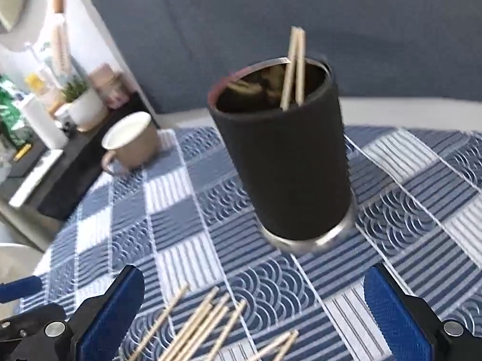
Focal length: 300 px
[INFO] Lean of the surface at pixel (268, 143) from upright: 3 degrees
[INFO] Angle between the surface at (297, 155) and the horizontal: 89 degrees
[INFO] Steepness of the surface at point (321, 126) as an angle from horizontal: 89 degrees
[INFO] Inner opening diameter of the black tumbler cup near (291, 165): 9.9 cm
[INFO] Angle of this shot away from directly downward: 49 degrees
